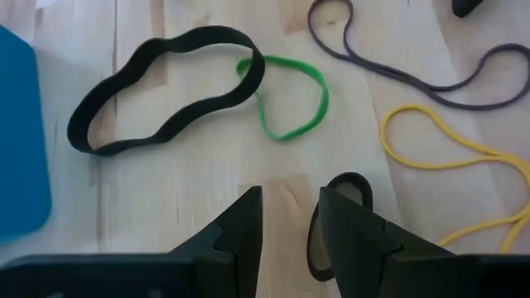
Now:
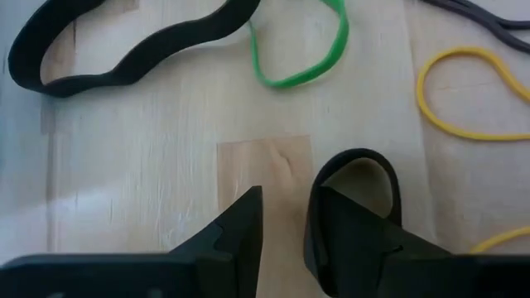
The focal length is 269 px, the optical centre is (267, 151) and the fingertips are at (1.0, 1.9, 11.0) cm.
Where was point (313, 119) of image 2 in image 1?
[309, 162]
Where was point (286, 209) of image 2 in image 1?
[293, 230]
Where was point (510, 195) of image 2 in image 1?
[453, 207]
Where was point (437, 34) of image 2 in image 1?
[391, 96]
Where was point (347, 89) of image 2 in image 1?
[332, 138]
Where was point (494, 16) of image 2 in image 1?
[425, 84]
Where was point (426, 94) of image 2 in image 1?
[387, 139]
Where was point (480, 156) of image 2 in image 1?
[430, 180]
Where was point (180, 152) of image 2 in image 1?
[208, 194]
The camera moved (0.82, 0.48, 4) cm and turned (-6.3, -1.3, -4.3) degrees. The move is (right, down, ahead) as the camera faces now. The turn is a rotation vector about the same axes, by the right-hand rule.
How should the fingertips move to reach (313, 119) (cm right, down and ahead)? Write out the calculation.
Match in image 1: (309, 162)
Lens distortion: small
Corrected for the turn = (309, 162) rotated by (6.3, 1.3, 4.3) degrees = (315, 136)
Disparity in y = 136 − 119 = 17 px
Pixels from centre = 136 − 151 = -15 px
Depth = (focal length × move down − pixels from centre × move ahead) ÷ disparity = (269 × 0.48 − (-15) × 4) ÷ 17 = (129.12 − (-60)) ÷ 17 = 189.12 ÷ 17 = 11.1 cm
Right of the camera = (x − centre x) × depth ÷ focal length = (313 − 267) × 11.1 ÷ 269 = 1.9 cm
Down from the camera = (y − centre y) × depth ÷ focal length = (119 − 151) × 11.1 ÷ 269 = -1.3 cm
Offset = (right, down, depth) − fingertips = (1.9, -1.3, 11.1) − (1.0, 1.9, 11.0) = (0.9, -3.2, 0.1) cm
Between the fingers? no
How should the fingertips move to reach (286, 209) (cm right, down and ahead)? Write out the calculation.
Match in image 1: (293, 230)
Lens distortion: small, but the parallax is too slight for a reliable depth
Estimated depth ≈ 11.4 cm
Right of the camera = (x − centre x) × depth ÷ focal length = (286 − 267) × 11.4 ÷ 269 = 0.8 cm
Down from the camera = (y − centre y) × depth ÷ focal length = (209 − 151) × 11.4 ÷ 269 = 2.5 cm
Offset = (right, down, depth) − fingertips = (0.8, 2.5, 11.4) − (1.0, 1.9, 11.0) = (-0.2, 0.6, 0.4) cm
Between the fingers? yes
